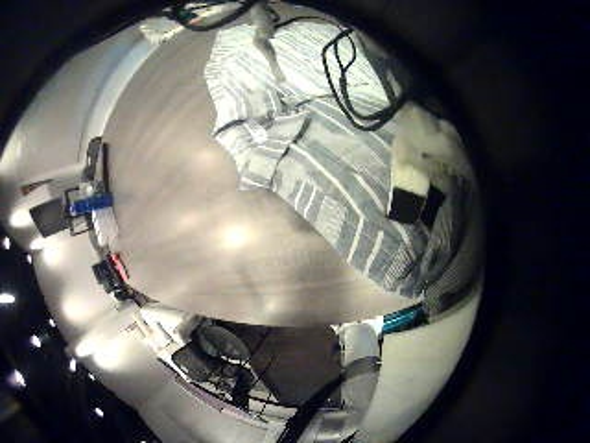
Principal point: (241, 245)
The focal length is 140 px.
Tell me if point (x=314, y=318) is farther away than point (x=188, y=191).
=> No
Which is nearest the camera out of point (x=225, y=336) and point (x=159, y=347)? Answer in a sentence.
=> Out of point (x=225, y=336) and point (x=159, y=347), closest to the camera is point (x=225, y=336).
How far back from the lens is point (x=142, y=311)? Answer in a sentence.
=> The estimated depth of point (x=142, y=311) from the camera is 209.1 cm.
point (x=187, y=189) or point (x=212, y=347) nearer to camera
Answer in a sentence.
=> Of point (x=187, y=189) and point (x=212, y=347), nearest the camera position is point (x=187, y=189).
Please give distance of point (x=142, y=311) from point (x=188, y=191). Tell me briefly.
=> The straight-line distance between point (x=142, y=311) and point (x=188, y=191) is 283.2 cm.
I want to know how far point (x=225, y=336) is from point (x=187, y=189). Answer in a sentence.
=> A string stretched from point (x=225, y=336) to point (x=187, y=189) would measure 123.7 cm.
